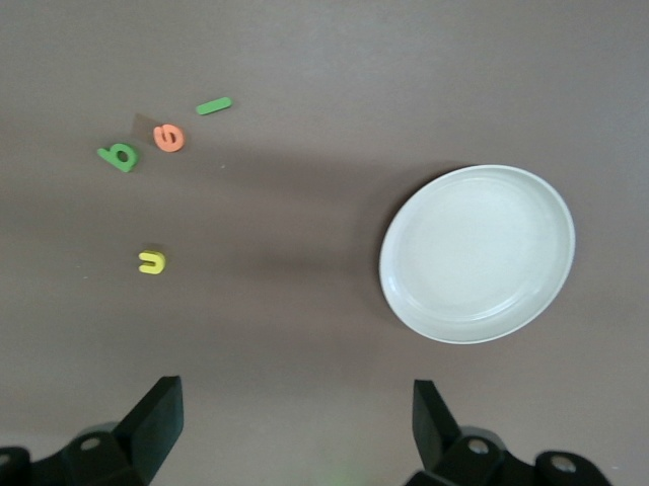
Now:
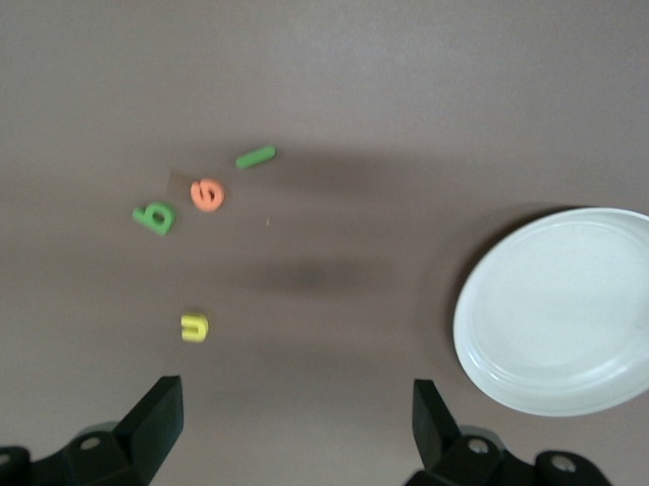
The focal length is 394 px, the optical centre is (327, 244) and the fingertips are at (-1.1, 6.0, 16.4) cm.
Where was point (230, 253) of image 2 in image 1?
[188, 193]
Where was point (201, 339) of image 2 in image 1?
[157, 273]
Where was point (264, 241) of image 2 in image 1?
[219, 183]
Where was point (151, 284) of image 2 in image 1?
[113, 219]
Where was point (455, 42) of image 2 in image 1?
[387, 18]
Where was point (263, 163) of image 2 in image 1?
[221, 111]
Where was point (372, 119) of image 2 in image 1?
[317, 80]
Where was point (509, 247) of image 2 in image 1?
[428, 197]
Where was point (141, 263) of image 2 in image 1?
[104, 199]
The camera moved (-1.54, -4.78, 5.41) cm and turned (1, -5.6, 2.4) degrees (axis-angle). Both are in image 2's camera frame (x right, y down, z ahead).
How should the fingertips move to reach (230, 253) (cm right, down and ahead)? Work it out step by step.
Same point in image 1: (188, 193)
Lens distortion: small
Without the rotation = (188, 193) rotated by (-1, 5.6, -2.4) degrees = (228, 206)
Disparity in y = 206 - 253 = -47 px
Pixels from centre = 206 - 244 = -38 px
Depth = (focal length * move down - pixels from centre * move ahead) / disparity = (394 * (-4.78) - (-38) * 5.41) / (-47) = (-1883.32 - (-205.58)) / (-47) = -1677.74 / (-47) = 35.7 cm
Right of the camera = (x - centre x) * depth / focal length = (230 - 327) * 35.7 / 394 = -8.8 cm
Down from the camera = (y - centre y) * depth / focal length = (253 - 244) * 35.7 / 394 = 0.8 cm
From the fingertips = (right, down, depth) - fingertips = (-8.8, 0.8, 35.7) - (-1.1, 6.0, 16.4) = (-7.7, -5.2, 19.3) cm
Between the fingers? no
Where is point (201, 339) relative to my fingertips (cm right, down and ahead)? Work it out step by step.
Same point in image 1: (157, 273)
Lens distortion: small
Without the rotation = (157, 273) rotated by (-1, 5.6, -2.4) degrees = (202, 285)
Disparity in y = 285 - 339 = -54 px
Pixels from centre = 285 - 244 = 41 px
Depth = (focal length * move down - pixels from centre * move ahead) / disparity = (394 * (-4.78) - 41 * 5.41) / (-54) = (-1883.32 - 221.81) / (-54) = -2105.13 / (-54) = 39.0 cm
Right of the camera = (x - centre x) * depth / focal length = (201 - 327) * 39.0 / 394 = -12.5 cm
Down from the camera = (y - centre y) * depth / focal length = (339 - 244) * 39.0 / 394 = 9.4 cm
From the fingertips = (right, down, depth) - fingertips = (-12.5, 9.4, 39.0) - (-1.1, 6.0, 16.4) = (-11.4, 3.4, 22.6) cm
Between the fingers? no
